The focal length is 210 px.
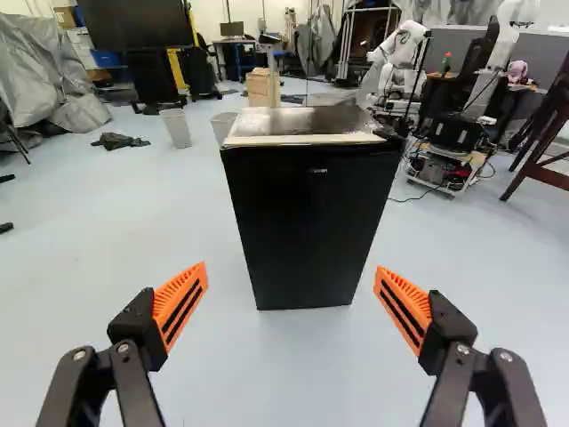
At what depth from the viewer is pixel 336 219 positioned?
682mm

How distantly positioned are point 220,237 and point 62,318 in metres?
0.841

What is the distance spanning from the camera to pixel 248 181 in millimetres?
580

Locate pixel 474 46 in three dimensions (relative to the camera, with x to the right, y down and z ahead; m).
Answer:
(1.671, -1.619, 1.895)

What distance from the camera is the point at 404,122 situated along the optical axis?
2.230m

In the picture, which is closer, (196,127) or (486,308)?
(486,308)

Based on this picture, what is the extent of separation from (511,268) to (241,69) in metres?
7.487

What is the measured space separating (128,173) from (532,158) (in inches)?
135.95

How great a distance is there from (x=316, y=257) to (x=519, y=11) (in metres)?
2.027

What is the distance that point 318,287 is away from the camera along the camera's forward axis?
3.036 ft

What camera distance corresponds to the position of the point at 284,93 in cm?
514.3

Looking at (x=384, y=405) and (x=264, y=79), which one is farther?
(x=264, y=79)

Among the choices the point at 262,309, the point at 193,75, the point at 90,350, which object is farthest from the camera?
the point at 193,75

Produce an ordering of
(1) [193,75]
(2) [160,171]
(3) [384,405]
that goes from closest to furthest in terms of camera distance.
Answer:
(3) [384,405] → (2) [160,171] → (1) [193,75]

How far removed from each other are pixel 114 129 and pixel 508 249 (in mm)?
4877

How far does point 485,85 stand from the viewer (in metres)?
1.482

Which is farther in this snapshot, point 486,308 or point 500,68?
point 500,68

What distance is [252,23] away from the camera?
6177 mm

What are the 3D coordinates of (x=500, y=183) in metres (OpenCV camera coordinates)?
(1.928, -0.354, 1.952)

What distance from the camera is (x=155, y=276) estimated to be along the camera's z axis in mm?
1183

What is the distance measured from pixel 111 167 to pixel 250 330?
2419 mm

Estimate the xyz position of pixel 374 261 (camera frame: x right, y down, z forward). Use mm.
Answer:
(480, 234, 1258)

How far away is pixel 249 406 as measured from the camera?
0.747 metres
